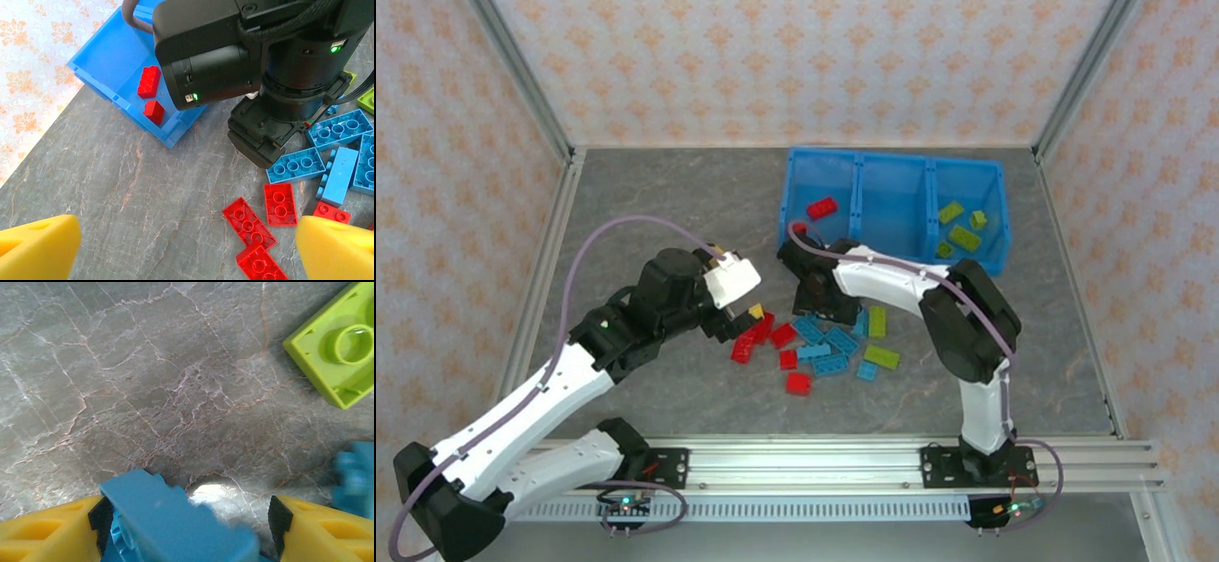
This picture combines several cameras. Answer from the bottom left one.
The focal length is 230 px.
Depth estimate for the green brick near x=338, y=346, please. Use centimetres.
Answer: Approximately 7.6 centimetres.
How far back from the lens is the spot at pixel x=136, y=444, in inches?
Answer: Looks like 4.0 inches.
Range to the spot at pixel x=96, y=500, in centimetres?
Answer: Looks like 8.4 centimetres.
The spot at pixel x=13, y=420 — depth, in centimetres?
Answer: 10.1 centimetres.
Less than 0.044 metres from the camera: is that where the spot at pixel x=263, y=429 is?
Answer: no
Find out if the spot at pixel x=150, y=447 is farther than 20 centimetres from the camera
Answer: no
